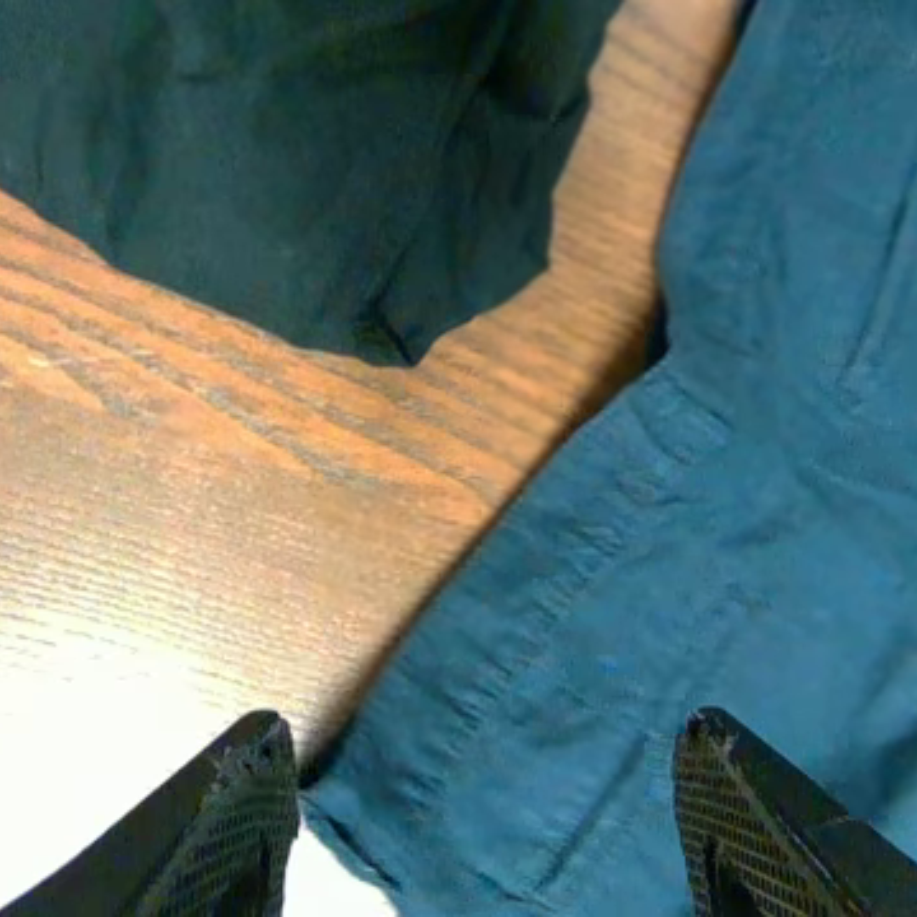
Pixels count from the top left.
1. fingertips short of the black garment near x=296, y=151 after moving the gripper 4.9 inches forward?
yes
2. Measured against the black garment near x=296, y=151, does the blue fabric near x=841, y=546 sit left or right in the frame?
right
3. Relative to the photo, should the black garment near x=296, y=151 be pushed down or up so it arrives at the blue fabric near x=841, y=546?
down
